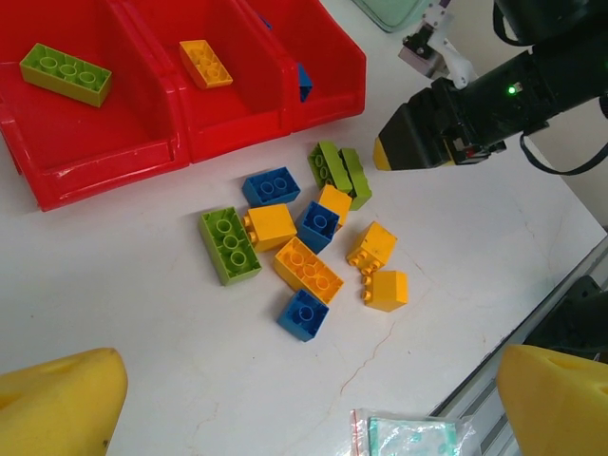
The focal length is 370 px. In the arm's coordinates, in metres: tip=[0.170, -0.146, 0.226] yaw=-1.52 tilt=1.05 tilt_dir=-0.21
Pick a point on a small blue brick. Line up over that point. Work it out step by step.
Small blue brick: at (302, 317)
Where the gripper would land: (187, 422)
Offset right in the picture: about 0.079 m
Offset up in the picture: about 0.080 m
Picture right, in the arm's axes = (cos(yaw), sin(yaw)) = (cos(-1.52), sin(-1.52)) = (0.051, -0.999)
Picture up, in the arm's axes = (-sin(yaw), cos(yaw)) = (0.999, 0.051)
Move = offset right * picture right + offset up * picture up = 0.079 * (0.051, -0.999) + 0.080 * (0.999, 0.051) = (0.084, -0.075) m
Goal = tip + move = (0.170, -0.146) + (0.084, -0.075) = (0.254, -0.221) m
Length of the move = sqrt(0.084^2 + (-0.075)^2) = 0.113 m
Lined up to begin with (within 0.02 m)? 0.113 >= 0.02, so no
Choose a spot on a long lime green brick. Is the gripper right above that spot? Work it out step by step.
Long lime green brick: at (47, 68)
Where the gripper would land: (187, 422)
Offset right in the picture: about -0.167 m
Offset up in the picture: about 0.270 m
Picture right, in the arm's axes = (cos(yaw), sin(yaw)) = (cos(-1.52), sin(-1.52)) = (0.051, -0.999)
Picture up, in the arm's axes = (-sin(yaw), cos(yaw)) = (0.999, 0.051)
Move = offset right * picture right + offset up * picture up = -0.167 * (0.051, -0.999) + 0.270 * (0.999, 0.051) = (0.261, 0.181) m
Goal = tip + move = (0.170, -0.146) + (0.261, 0.181) = (0.431, 0.035) m
Length of the move = sqrt(0.261^2 + 0.181^2) = 0.318 m
Lined up (within 0.02 m)? 0.318 >= 0.02, so no
